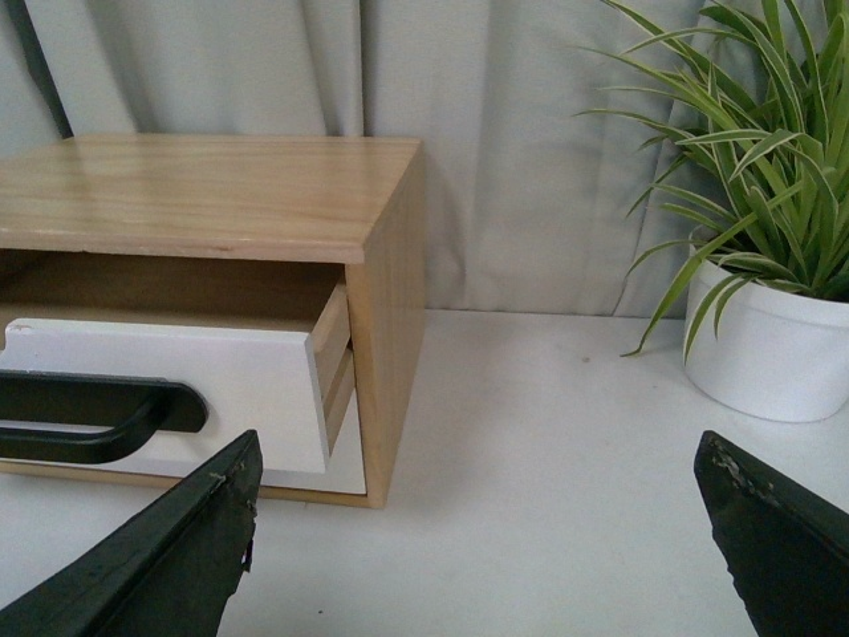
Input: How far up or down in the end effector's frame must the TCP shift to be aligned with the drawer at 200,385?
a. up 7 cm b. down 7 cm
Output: b.
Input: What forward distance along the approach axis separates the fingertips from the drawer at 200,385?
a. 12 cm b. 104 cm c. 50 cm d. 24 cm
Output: a.
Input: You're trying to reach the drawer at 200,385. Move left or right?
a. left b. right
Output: a.
